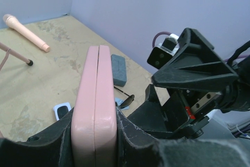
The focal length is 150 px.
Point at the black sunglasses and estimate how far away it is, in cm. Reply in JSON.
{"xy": [127, 101], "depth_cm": 53.4}
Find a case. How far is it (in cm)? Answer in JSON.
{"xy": [95, 87], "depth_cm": 11.9}
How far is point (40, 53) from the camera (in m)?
0.582
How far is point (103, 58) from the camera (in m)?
0.164
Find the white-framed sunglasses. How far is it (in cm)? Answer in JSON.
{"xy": [62, 110], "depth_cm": 42.9}
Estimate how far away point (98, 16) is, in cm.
79.8
